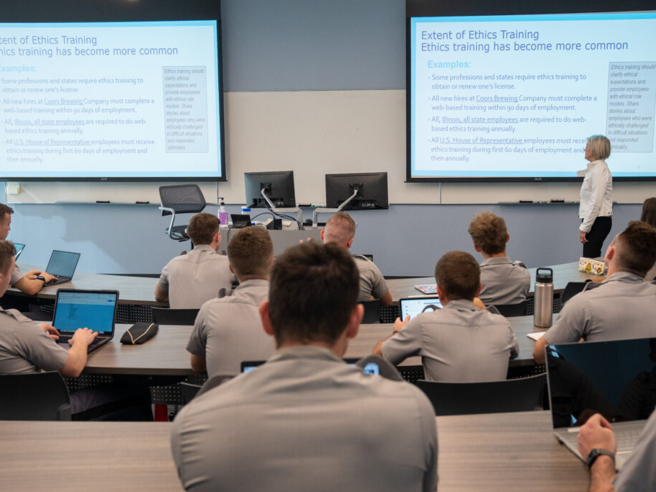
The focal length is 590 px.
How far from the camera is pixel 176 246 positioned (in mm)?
6950

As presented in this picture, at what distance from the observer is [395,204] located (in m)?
6.72

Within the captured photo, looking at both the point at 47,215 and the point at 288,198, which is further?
the point at 47,215

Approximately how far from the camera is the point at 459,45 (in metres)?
6.30

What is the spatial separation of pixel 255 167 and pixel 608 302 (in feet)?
16.2

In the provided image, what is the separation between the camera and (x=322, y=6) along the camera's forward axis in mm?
6441

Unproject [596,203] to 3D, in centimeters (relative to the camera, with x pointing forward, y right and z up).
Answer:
(566, 259, 41)

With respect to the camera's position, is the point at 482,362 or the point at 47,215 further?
the point at 47,215

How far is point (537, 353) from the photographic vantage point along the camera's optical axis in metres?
2.43

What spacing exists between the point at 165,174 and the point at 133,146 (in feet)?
1.59

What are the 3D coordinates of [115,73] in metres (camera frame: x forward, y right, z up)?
(6.63, -2.40, 1.95)

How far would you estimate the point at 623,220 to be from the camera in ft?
21.4

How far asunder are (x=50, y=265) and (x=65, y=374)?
2.17 metres

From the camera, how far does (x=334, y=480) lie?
1.00 metres

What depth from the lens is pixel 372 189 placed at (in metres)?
5.14

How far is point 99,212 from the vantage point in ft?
22.8

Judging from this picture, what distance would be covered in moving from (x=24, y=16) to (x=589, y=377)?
707 cm

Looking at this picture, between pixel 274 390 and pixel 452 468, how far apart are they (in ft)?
2.36

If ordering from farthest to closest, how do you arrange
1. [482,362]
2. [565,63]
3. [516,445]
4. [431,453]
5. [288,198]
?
[565,63] → [288,198] → [482,362] → [516,445] → [431,453]

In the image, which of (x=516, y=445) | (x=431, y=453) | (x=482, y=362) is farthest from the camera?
(x=482, y=362)

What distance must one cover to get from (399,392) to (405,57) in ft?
19.4

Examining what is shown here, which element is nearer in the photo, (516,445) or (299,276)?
(299,276)

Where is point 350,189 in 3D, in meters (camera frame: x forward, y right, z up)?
(5.16, 0.20, 0.50)
